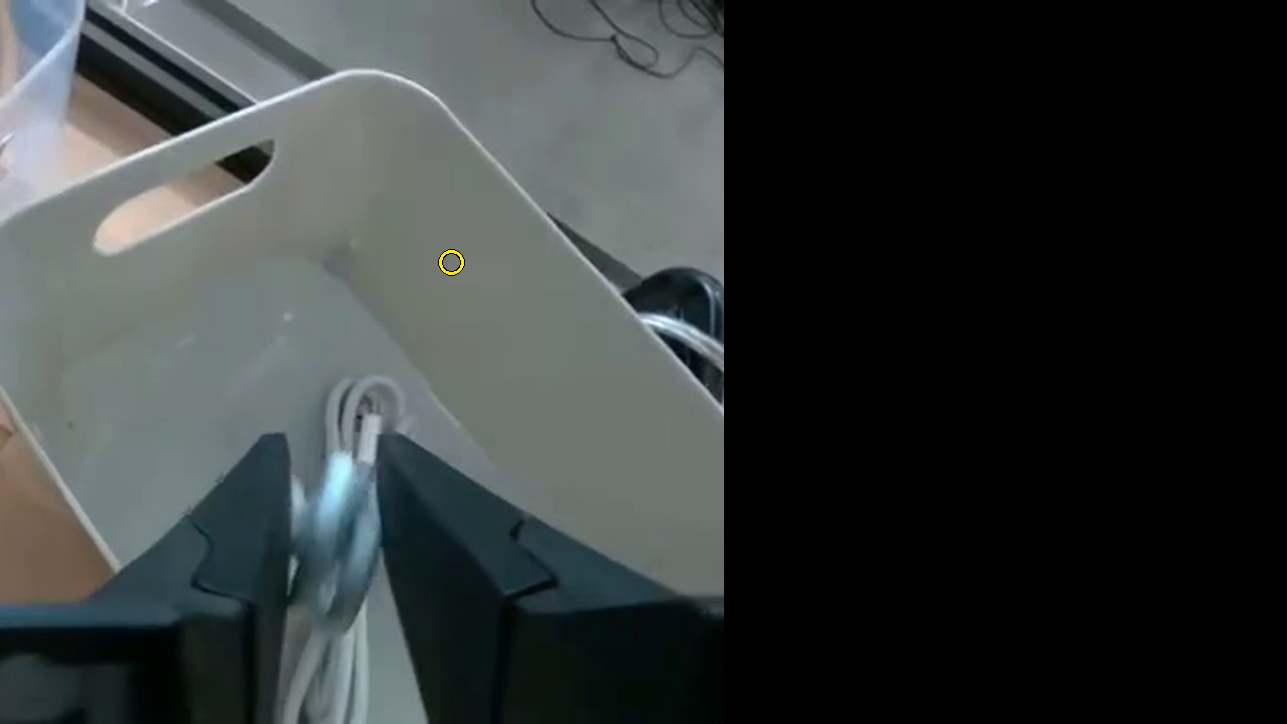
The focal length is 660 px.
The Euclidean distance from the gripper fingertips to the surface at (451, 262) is 117 millimetres.
